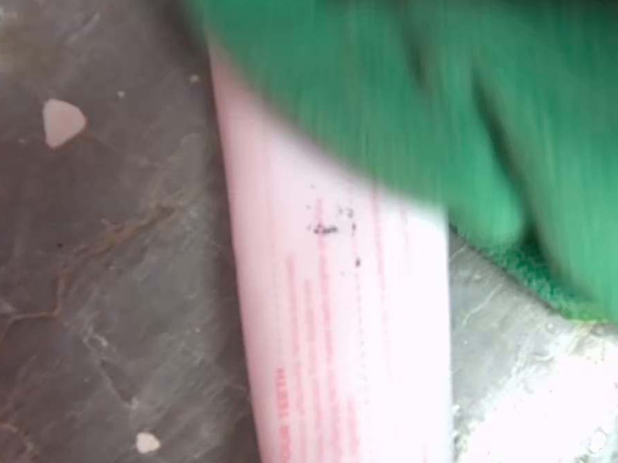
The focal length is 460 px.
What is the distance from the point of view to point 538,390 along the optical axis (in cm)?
9.1

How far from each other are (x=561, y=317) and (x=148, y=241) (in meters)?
0.09

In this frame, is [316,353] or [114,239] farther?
[114,239]

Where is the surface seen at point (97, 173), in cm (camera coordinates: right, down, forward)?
(-4.2, -1.0, 10.5)

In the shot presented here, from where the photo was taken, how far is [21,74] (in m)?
0.11

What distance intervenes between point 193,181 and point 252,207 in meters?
0.03

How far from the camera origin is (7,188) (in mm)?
106

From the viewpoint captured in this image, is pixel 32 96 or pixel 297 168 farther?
pixel 32 96

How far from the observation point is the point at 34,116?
108mm

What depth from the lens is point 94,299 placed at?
102 mm

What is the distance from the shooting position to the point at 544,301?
0.09 meters

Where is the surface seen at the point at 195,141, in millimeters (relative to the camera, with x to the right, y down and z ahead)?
(-22, -17, 104)

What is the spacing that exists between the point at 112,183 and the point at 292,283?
0.05 m

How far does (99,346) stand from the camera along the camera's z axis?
101 millimetres

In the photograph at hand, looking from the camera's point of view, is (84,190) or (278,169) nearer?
(278,169)

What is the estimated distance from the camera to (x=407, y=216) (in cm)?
7.3

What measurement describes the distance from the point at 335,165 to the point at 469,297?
42mm

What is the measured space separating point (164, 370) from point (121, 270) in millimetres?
21

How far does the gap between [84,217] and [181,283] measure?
0.076 feet

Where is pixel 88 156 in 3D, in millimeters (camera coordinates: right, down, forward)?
(-44, -13, 106)

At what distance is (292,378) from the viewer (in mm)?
70
